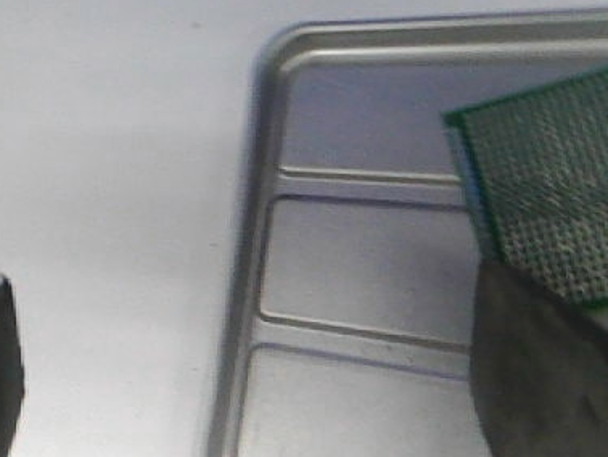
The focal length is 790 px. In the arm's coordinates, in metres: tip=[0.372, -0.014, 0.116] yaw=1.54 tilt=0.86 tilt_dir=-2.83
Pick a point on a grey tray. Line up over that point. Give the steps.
Grey tray: at (275, 284)
Spot straight below the gripper: (400, 404)
Gap right in the image ≈ -0.033 m
Gap up in the image ≈ 0.035 m
Image right, in the arm's axes = (cos(yaw), sin(yaw)) = (cos(1.54), sin(1.54)) = (0.031, 1.000)
Image up, in the arm's axes = (-sin(yaw), cos(yaw)) = (-1.000, 0.031)
Move = gap right × image right + gap up × image up = -0.033 × (0.031, 1.000) + 0.035 × (-1.000, 0.031) = (-0.036, -0.032) m
Target = tip + move = (0.372, -0.014) + (-0.036, -0.032) = (0.336, -0.046) m
Distance to move = √((-0.036)² + (-0.032)²) = 0.048 m
Already lined up (within 0.02 m)? 0.048 ≥ 0.02, so no
